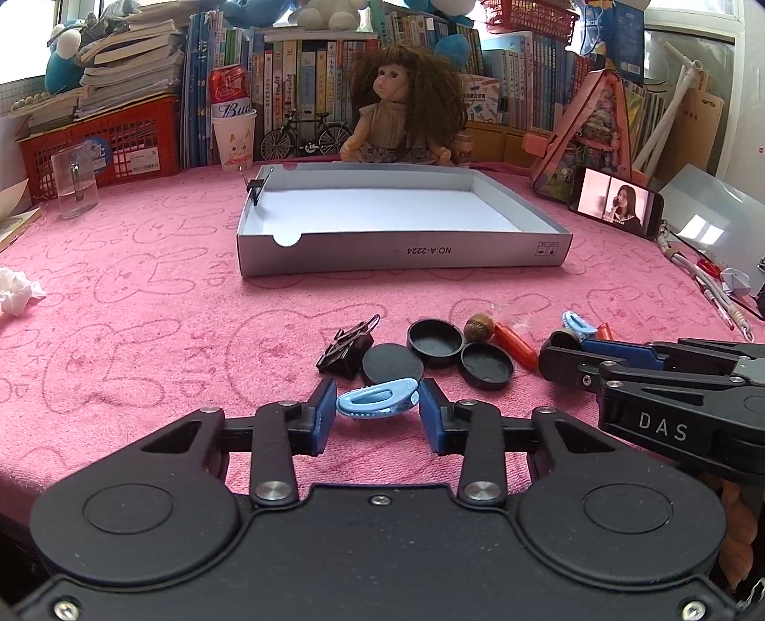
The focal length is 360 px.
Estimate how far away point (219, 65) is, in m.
0.472
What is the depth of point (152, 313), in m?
0.216
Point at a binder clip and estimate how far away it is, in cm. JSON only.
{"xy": [341, 358], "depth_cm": 18.3}
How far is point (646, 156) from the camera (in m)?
0.585
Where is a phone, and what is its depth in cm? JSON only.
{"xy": [625, 206], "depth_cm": 45.0}
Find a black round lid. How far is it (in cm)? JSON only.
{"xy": [386, 361], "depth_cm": 19.2}
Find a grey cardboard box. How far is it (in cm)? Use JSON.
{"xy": [333, 216], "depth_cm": 36.4}
